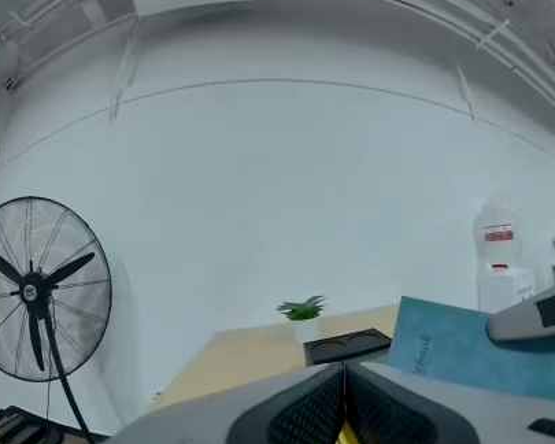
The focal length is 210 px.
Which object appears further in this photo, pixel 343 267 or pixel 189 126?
pixel 189 126

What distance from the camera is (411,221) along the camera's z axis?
983 mm

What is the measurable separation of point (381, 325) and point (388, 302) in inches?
12.90

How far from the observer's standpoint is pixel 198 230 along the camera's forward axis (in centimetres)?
100.7

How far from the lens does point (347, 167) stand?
1051 mm

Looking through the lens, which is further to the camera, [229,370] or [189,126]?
[189,126]

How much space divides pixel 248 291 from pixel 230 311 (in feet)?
0.425

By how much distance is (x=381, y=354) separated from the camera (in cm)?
33.1

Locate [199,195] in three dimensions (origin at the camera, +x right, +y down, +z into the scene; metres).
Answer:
(-0.377, -0.133, 1.041)

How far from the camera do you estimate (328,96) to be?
1151 mm

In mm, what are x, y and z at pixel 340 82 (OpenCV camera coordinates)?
(334, -882, 1174)

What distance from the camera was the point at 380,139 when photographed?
108.7cm

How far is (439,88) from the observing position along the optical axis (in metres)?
1.197

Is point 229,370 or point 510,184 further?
point 510,184

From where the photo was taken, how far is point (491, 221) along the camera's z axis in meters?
0.836

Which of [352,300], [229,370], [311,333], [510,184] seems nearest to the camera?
[229,370]

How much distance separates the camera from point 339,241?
38.29 inches

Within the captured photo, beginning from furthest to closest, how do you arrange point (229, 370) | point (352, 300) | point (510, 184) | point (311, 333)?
point (510, 184), point (352, 300), point (311, 333), point (229, 370)

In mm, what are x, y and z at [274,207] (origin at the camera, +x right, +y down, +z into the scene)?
(-14, -69, 1016)

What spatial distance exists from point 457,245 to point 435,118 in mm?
910

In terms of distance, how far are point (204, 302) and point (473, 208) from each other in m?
1.694

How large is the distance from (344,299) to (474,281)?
36.36 inches

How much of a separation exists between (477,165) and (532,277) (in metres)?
0.889
